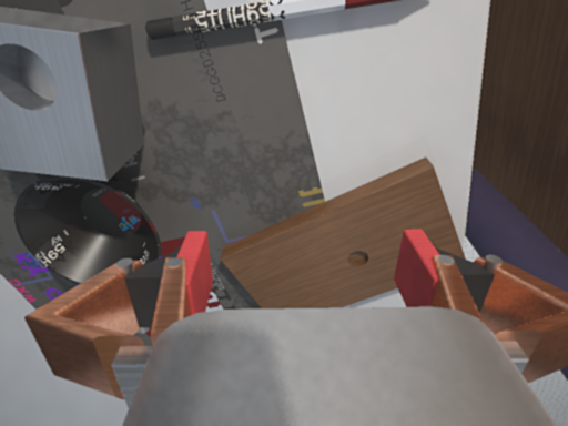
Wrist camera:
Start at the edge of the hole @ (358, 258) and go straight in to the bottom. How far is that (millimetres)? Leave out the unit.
4

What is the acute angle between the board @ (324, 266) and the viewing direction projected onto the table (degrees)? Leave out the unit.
59

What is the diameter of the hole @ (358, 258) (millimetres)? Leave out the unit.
14

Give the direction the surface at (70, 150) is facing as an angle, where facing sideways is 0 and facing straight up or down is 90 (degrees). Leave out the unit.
90

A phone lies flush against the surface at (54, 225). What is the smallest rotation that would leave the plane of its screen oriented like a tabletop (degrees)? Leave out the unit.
53

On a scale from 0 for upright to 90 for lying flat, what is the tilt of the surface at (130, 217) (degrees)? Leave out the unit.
90

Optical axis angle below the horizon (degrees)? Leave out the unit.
57

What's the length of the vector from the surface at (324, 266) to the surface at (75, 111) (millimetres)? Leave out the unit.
164

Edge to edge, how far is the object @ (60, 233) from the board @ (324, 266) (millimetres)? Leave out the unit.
40

